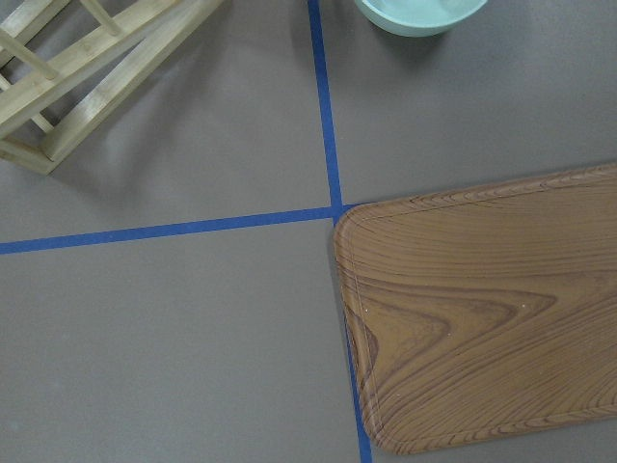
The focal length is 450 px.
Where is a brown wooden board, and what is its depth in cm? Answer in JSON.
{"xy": [480, 289], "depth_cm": 38.9}
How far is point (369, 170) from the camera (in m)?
0.407
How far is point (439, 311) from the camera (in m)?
0.388
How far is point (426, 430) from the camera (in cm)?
38.3
